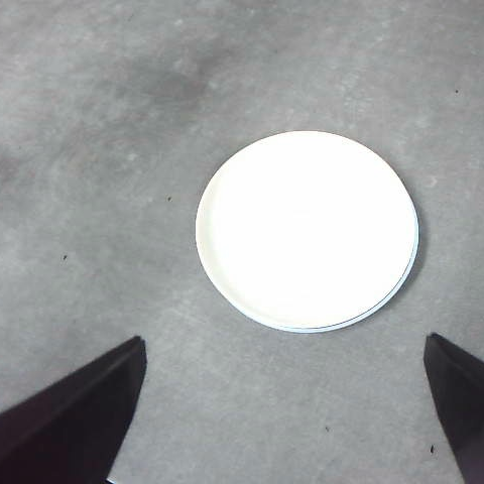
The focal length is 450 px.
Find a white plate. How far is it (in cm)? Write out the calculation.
Location: (307, 228)
Endpoints: (233, 305), (380, 158)
Apparent size = √((380 − 233)² + (305 − 158)²) = 208 px
Real size ≈ 20.5 cm
Depth = focal length × real size ÷ apparent size = 450 × 20.5 ÷ 208 = 44.4 cm
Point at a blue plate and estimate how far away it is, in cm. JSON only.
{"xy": [410, 270], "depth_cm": 42.1}
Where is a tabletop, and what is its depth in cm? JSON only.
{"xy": [77, 151], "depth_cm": 53.7}
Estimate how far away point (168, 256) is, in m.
0.459
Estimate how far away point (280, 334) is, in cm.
41.0
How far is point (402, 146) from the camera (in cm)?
48.5
